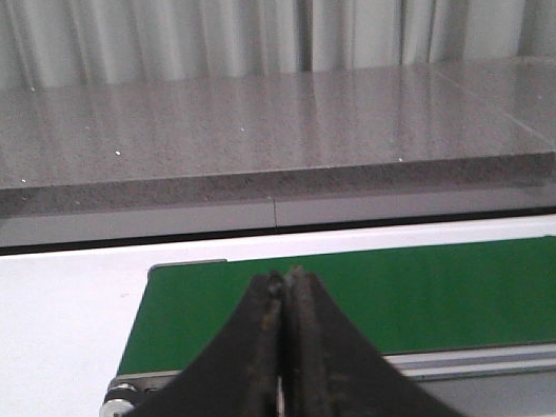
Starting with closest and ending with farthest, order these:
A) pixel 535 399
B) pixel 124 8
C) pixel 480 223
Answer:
pixel 535 399, pixel 480 223, pixel 124 8

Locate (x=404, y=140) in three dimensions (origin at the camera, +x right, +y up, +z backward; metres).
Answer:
(0.182, 0.098, -0.738)

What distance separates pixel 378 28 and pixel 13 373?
1001mm

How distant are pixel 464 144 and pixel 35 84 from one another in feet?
3.302

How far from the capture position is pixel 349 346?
8.5 centimetres

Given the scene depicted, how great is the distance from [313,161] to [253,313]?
1.958ft

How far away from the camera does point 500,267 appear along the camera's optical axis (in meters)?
0.482

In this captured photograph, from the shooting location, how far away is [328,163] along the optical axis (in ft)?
2.219

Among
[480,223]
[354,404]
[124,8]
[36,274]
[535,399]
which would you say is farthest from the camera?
[124,8]

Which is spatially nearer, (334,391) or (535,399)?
(334,391)

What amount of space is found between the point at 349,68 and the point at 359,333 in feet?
3.946

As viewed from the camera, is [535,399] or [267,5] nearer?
[535,399]

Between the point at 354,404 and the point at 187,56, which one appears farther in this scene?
the point at 187,56

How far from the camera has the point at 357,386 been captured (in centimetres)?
7.3

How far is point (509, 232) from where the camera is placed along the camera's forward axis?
2.227 ft

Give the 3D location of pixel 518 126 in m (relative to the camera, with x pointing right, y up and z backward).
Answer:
(0.355, 0.121, -0.759)

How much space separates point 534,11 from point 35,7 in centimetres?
114.7

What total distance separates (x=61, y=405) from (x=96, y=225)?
28.9cm

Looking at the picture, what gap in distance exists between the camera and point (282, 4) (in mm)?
1152

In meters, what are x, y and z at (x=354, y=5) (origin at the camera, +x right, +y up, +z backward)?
(0.171, 0.455, -1.147)

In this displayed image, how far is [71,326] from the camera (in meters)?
0.561

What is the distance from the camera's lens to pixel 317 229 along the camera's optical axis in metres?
0.723

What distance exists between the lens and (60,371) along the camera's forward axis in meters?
0.502
